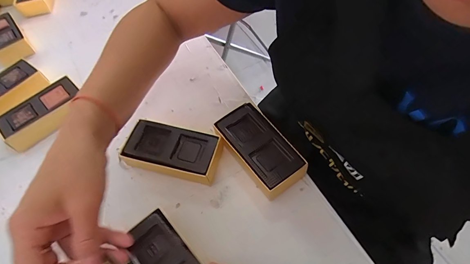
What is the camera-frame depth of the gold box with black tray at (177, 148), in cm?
36.2
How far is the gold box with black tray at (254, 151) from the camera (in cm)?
35.6
